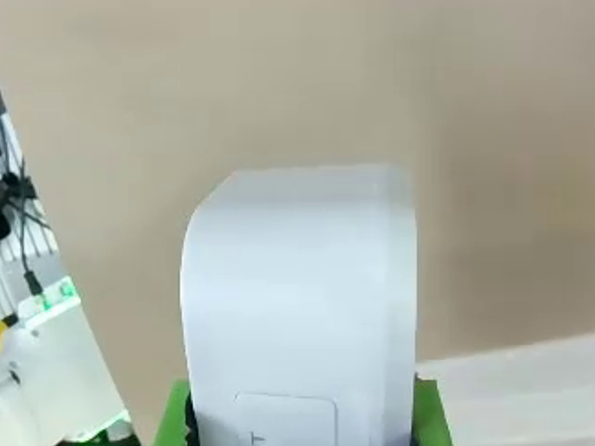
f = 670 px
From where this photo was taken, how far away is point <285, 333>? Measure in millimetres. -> Depth: 120 millimetres.
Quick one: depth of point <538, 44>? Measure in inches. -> Close to 9.9 inches.
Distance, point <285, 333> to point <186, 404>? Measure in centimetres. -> ~2.9 centimetres
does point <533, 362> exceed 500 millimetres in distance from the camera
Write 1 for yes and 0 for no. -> 0
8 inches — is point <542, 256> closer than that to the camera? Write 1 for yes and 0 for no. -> 0
